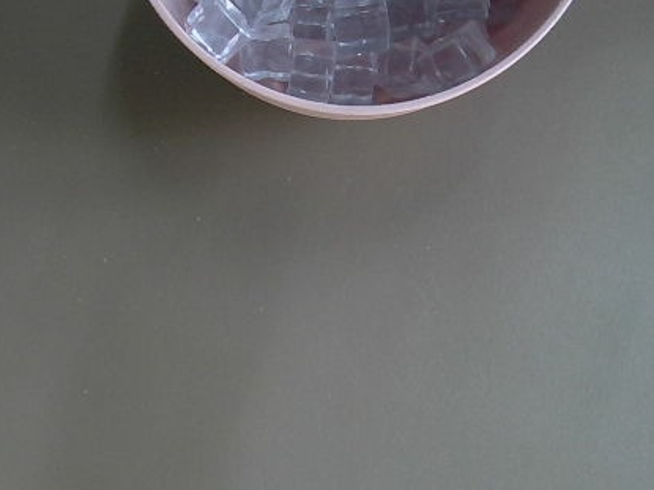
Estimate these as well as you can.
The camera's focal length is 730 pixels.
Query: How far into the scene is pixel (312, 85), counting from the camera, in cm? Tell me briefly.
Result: The distance from the camera to pixel (312, 85) is 34.3 cm.
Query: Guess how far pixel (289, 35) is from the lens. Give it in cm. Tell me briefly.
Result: The camera sees pixel (289, 35) at a depth of 34.5 cm.
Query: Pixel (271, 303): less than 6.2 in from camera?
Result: No.
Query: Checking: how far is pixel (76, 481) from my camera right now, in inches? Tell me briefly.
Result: Pixel (76, 481) is at a depth of 14.5 in.
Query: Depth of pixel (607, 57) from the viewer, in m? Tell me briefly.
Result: The distance from the camera to pixel (607, 57) is 0.403 m.
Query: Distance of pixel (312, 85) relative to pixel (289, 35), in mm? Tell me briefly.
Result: Straight-line distance, pixel (289, 35) to pixel (312, 85): 27 mm.
